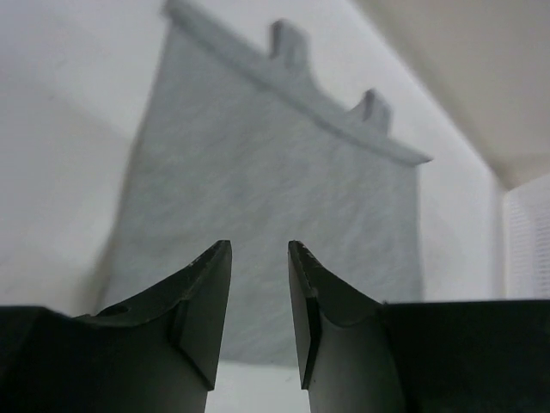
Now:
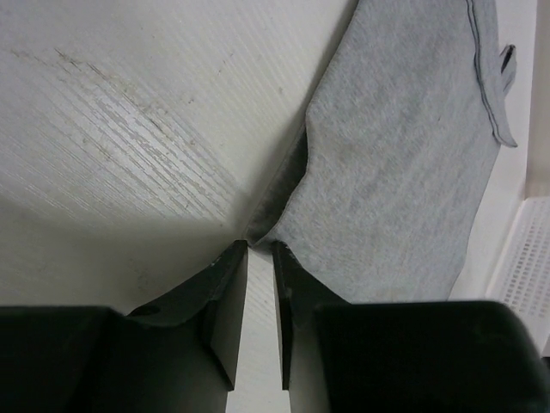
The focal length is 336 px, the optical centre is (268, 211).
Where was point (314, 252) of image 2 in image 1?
hidden
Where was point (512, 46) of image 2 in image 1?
[370, 91]
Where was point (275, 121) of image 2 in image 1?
[92, 245]
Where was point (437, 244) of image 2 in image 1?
[369, 276]
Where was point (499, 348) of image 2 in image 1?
on the gripper
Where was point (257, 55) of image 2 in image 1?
[57, 210]
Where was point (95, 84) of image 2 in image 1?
out of view
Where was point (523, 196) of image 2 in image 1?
[504, 189]
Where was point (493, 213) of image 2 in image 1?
[457, 222]
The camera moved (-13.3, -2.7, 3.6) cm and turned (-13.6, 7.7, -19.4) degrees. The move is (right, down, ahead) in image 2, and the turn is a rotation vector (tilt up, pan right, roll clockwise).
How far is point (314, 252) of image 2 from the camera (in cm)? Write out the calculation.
In image 1: hidden, so can't triangulate
Estimated depth ≈ 18.9 cm
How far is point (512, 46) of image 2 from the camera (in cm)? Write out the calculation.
In image 1: (370, 91)
Lens distortion: small
Without the rotation = (370, 91) rotated by (13.6, -7.7, 19.4) degrees = (381, 38)
Parallax in x = 381 - 512 = -131 px
Pixels from centre = 381 - 268 = 113 px
Depth = (focal length · move right - pixels from centre · move ahead) / parallax = (336 · (-13.3) - 113 · 3.6) / (-131) = (-4468.8 - 406.8) / (-131) = -4875.6 / (-131) = 37.2 cm
